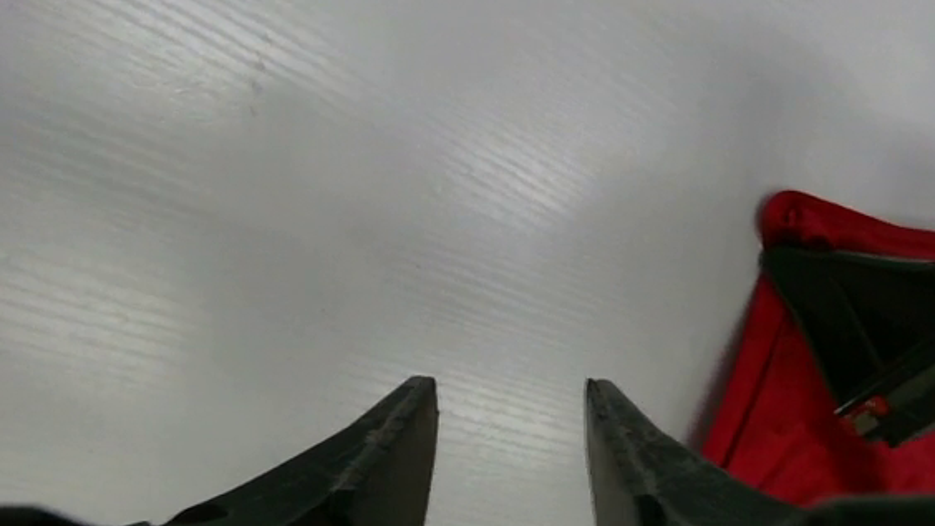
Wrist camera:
What lateral correction lines the TCP up with the red cloth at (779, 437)? (Unit: cm) Number only. Use signs: + is right.
Answer:
+13.4
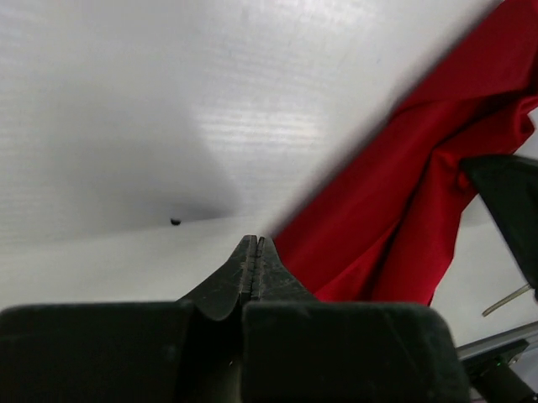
What lateral correction lines the TCP up with the cloth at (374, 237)? (Unit: cm) Number only. Count right as positive.
Answer:
+7.0
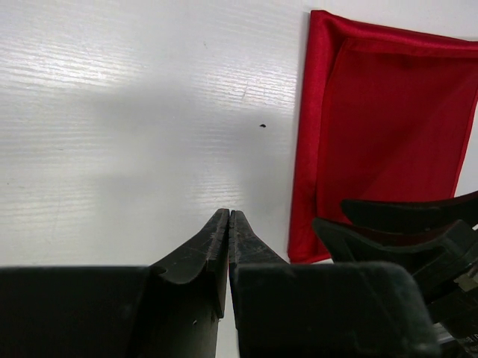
What lateral correction lines the TCP up with the red cloth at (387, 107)? (Unit: cm) Number only. Use signs: + is right.
Answer:
+15.7
